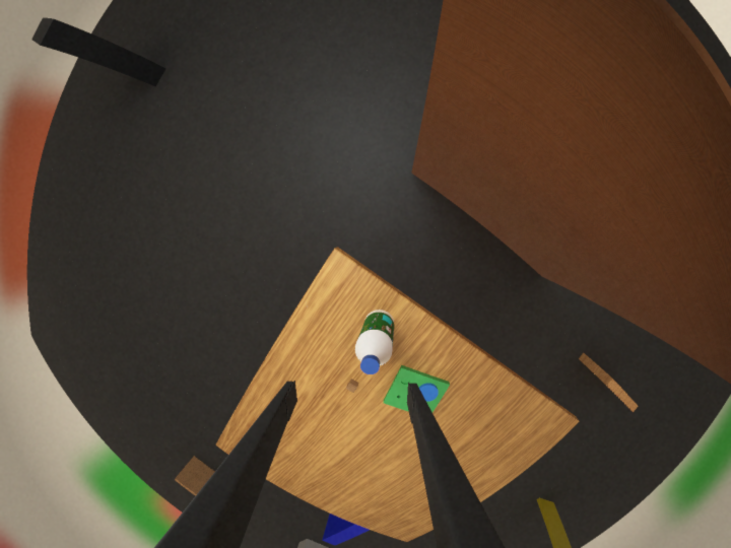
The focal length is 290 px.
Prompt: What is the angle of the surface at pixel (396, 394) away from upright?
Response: 89°

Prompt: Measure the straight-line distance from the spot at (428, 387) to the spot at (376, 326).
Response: 22.3 centimetres

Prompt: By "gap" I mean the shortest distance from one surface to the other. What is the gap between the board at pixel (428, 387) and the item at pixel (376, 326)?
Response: 8.0 centimetres

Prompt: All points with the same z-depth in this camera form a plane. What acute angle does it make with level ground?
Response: 13°

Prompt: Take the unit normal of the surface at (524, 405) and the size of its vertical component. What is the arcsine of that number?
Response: 90°

